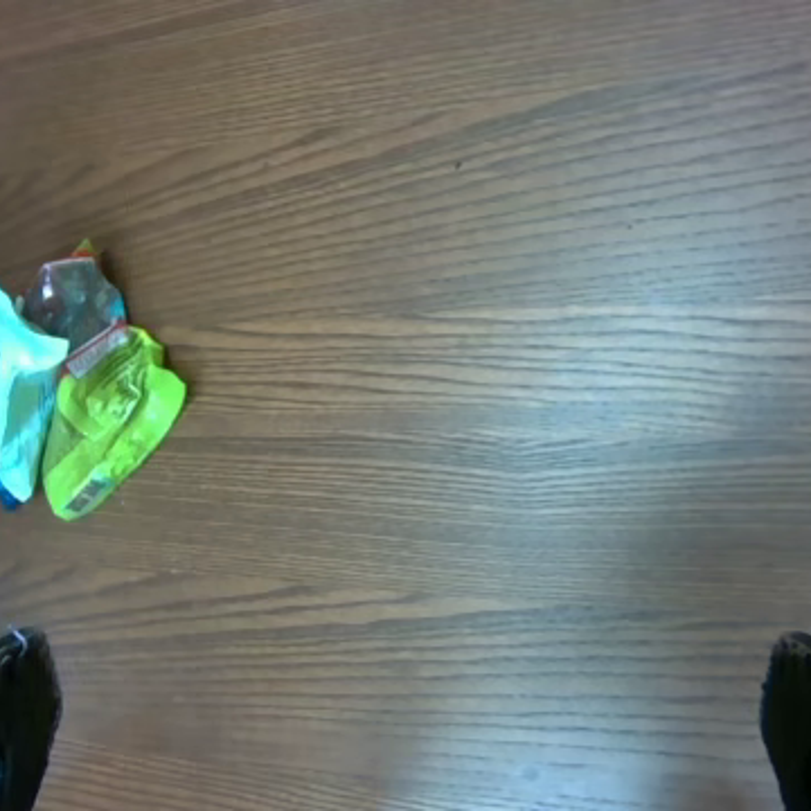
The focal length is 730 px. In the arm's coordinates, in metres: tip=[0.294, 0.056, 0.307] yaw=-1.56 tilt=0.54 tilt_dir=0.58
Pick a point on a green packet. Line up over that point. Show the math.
Green packet: pixel (120, 395)
Spot straight below the gripper: (588, 478)
Offset right in the image ≈ -0.286 m
Offset up in the image ≈ 0.044 m
Image right, in the arm's axes = (cos(yaw), sin(yaw)) = (cos(-1.56), sin(-1.56)) = (0.011, -1.000)
Image up, in the arm's axes = (-sin(yaw), cos(yaw)) = (1.000, 0.011)
Move = offset right × image right + offset up × image up = -0.286 × (0.011, -1.000) + 0.044 × (1.000, 0.011) = (0.041, 0.286) m
Goal = tip + move = (0.294, 0.056) + (0.041, 0.286) = (0.335, 0.342) m
Length of the move = √(0.041² + 0.286²) = 0.289 m
Lined up before the move (within 0.02 m)? 0.289 ≥ 0.02, so no
